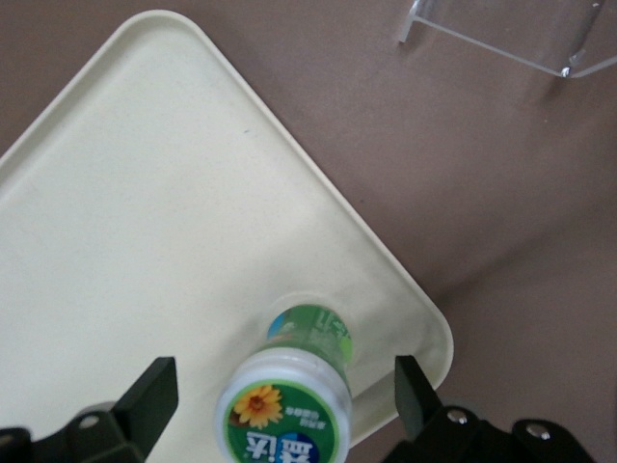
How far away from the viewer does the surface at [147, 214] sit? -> 22.7 centimeters
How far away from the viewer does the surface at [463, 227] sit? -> 20.7 centimeters
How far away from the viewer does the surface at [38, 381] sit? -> 25.2 centimeters
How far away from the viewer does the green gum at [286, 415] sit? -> 14.1 centimeters
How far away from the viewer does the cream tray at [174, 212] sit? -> 22.5 centimeters
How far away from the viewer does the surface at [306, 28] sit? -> 20.5 centimeters
